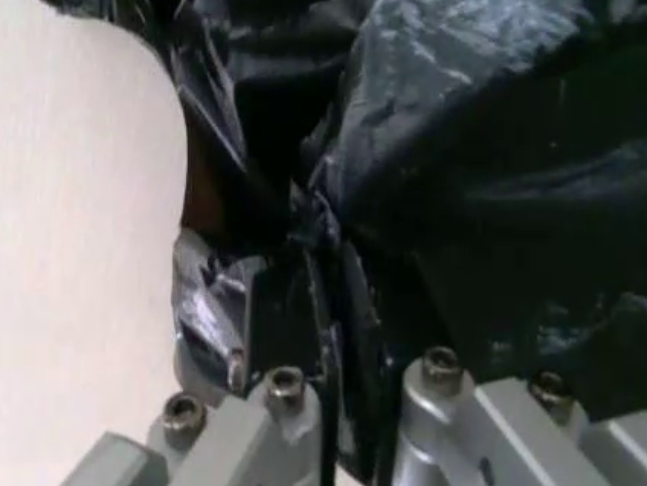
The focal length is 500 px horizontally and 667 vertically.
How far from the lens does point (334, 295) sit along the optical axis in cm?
11.9

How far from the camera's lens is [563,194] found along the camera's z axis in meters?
0.13

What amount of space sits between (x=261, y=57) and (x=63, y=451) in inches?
10.34

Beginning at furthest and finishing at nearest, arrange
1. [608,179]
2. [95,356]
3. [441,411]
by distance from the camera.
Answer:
[95,356]
[608,179]
[441,411]

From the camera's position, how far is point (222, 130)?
139 millimetres

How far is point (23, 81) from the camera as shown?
0.18 meters

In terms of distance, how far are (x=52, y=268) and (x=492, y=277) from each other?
0.647 ft

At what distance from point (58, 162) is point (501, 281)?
17.4 centimetres

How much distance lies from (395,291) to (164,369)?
184 mm

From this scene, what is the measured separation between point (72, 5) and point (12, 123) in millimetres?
74

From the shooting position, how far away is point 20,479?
31.4 centimetres

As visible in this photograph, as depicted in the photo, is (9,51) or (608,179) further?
(9,51)

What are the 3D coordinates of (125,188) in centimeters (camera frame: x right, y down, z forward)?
(-8.6, -1.8, 20.5)

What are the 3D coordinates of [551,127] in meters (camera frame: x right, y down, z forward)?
(0.053, -0.020, 0.122)

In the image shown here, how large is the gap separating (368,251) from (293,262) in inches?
0.75

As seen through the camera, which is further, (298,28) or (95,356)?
(95,356)

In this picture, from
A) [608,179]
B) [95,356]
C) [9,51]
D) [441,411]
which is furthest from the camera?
[95,356]

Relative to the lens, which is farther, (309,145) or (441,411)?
(309,145)

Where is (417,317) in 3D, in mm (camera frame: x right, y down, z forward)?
(20, 12, 111)

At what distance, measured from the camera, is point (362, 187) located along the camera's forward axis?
12.3cm

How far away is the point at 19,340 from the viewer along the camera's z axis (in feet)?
0.82

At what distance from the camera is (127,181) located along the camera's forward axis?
0.20 metres

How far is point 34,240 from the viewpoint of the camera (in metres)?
0.22
